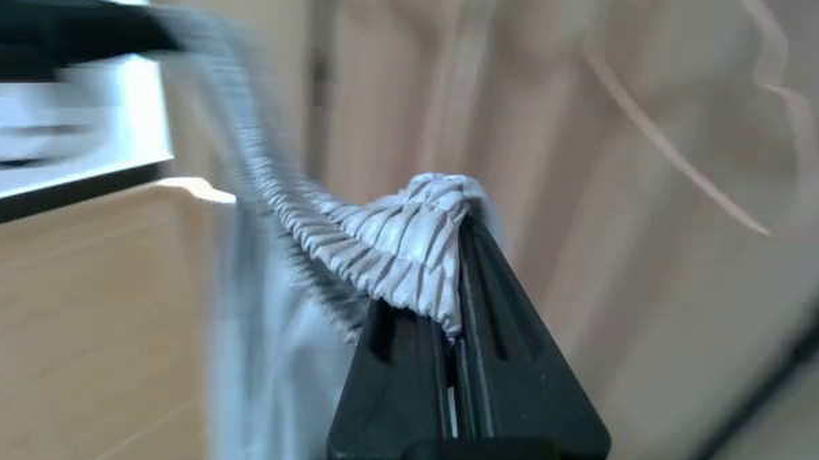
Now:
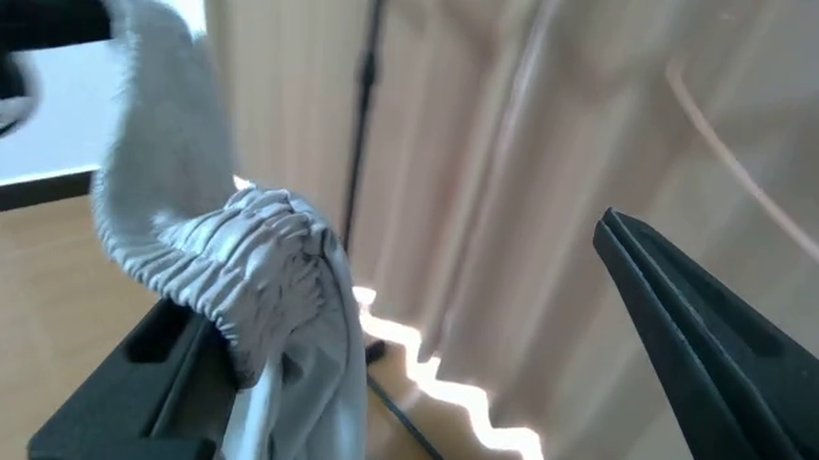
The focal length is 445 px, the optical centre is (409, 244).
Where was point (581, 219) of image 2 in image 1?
[530, 196]
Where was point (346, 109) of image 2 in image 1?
[302, 107]
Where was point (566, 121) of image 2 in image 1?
[509, 105]
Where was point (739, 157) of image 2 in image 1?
[661, 127]
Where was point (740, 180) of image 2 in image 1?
[664, 148]
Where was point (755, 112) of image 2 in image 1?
[671, 86]
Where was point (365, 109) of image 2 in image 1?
[320, 106]
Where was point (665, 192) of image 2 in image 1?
[602, 164]
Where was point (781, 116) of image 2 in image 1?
[692, 89]
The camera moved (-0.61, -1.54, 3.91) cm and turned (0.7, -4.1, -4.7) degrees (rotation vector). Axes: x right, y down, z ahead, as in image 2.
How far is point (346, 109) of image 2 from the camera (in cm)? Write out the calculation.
Match in image 1: (302, 107)
Lens distortion: small
Corrected for the turn = (302, 107) rotated by (-0.7, 4.1, 4.7) degrees = (347, 108)
Disparity in x = 347 - 346 = 1 px, too small to triangulate
Depth ~ 99.3 cm
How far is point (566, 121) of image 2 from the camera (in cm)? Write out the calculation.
Match in image 1: (509, 105)
Lens distortion: small
Corrected for the turn = (509, 105) rotated by (-0.7, 4.1, 4.7) degrees = (554, 118)
Disparity in x = 554 - 566 = -12 px
Pixels from centre = 554 - 409 = 145 px
Depth = (focal length * move right - pixels from centre * move ahead) / disparity = (445 * (-0.61) - 145 * 3.91) / (-12) = (-271.45 - 566.95) / (-12) = -838.4 / (-12) = 69.9 cm
